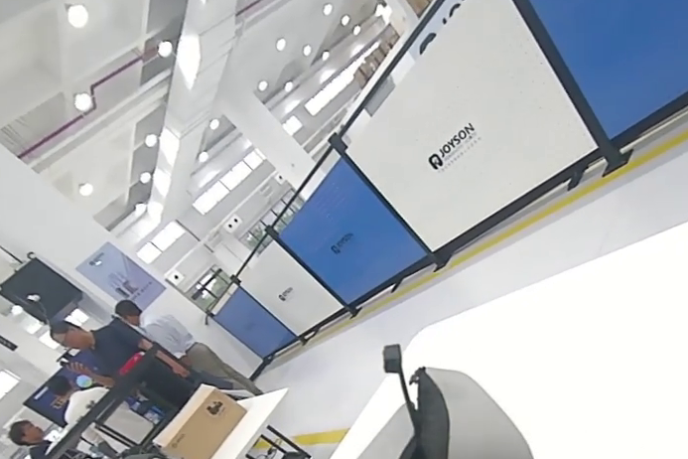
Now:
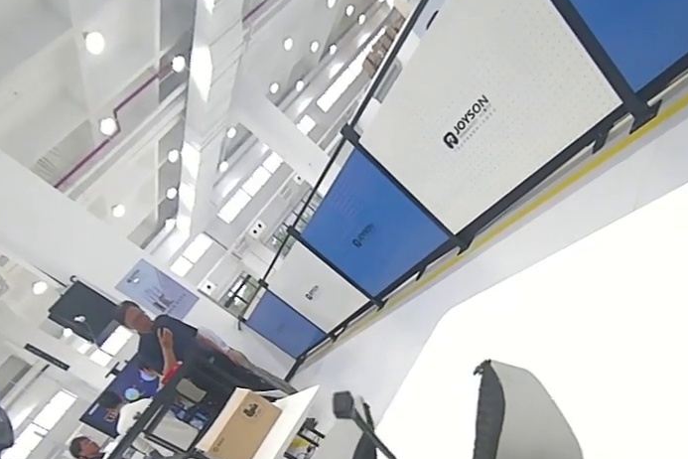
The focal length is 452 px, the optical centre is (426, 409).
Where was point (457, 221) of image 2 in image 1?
[435, 239]
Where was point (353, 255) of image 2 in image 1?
[331, 261]
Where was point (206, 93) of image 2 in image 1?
[192, 82]
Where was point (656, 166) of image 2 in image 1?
[624, 209]
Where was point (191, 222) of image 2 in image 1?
[163, 208]
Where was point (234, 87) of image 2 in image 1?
[221, 80]
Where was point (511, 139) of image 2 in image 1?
[493, 167]
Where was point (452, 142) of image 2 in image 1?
[436, 163]
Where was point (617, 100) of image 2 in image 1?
[592, 144]
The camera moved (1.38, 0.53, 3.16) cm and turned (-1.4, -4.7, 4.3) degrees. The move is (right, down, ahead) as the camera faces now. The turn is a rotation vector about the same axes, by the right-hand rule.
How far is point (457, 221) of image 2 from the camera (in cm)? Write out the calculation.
In image 1: (435, 239)
Lens distortion: small
Without the rotation = (435, 239) rotated by (1.4, 4.7, -4.3) degrees = (459, 224)
Disparity in y = 224 − 221 = 3 px, too small to triangulate
Depth ≈ 299.5 cm
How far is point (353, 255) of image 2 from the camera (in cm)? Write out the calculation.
In image 1: (331, 261)
Lens distortion: small
Without the rotation = (331, 261) rotated by (1.4, 4.7, -4.3) degrees = (357, 257)
Disparity in x = 357 − 353 = 4 px, too small to triangulate
Depth ≈ 374.7 cm
